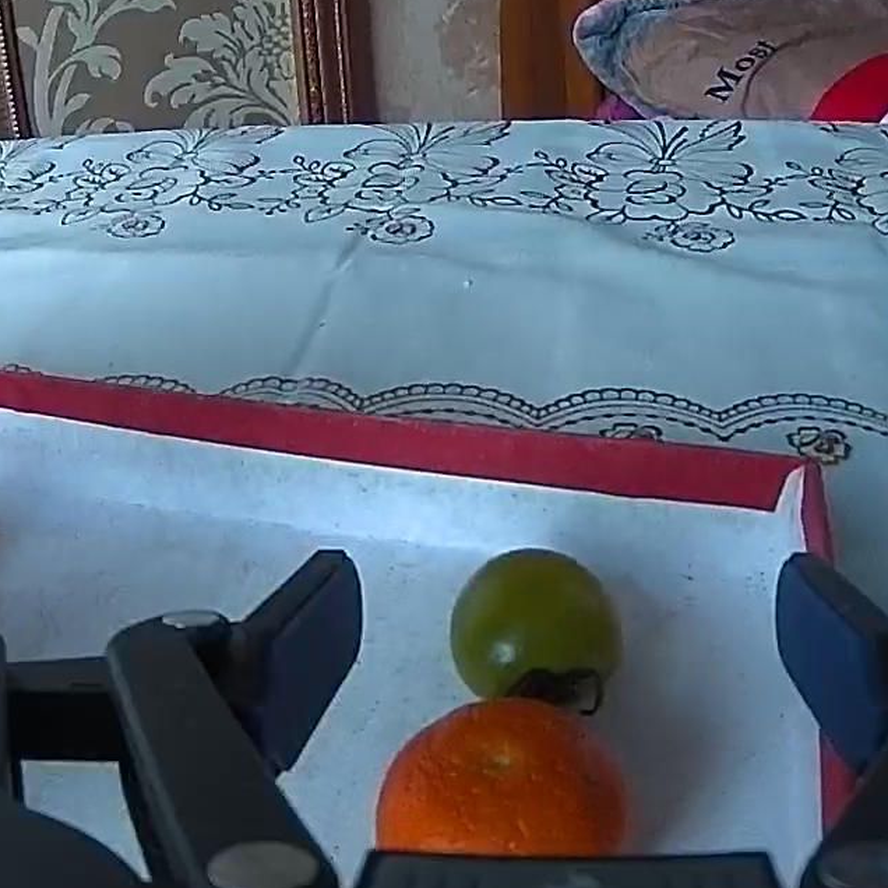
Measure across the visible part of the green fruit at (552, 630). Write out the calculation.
Actual size ≈ 3.4 cm
Opposite edges: (449, 616), (621, 640)
Apparent size = √((621 − 449)² + (640 − 616)²) = 174 px
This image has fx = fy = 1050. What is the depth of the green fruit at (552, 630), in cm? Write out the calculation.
Depth = focal length × actual size ÷ apparent size = 1050 × 3.4 ÷ 174 = 20.5 cm
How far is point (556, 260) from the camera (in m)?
0.394
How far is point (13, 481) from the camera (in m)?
0.263
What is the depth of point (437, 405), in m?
0.309
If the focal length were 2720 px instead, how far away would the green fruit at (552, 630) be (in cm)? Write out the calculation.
Depth = focal length × actual size ÷ apparent size = 2720 × 3.4 ÷ 174 = 53.1 cm
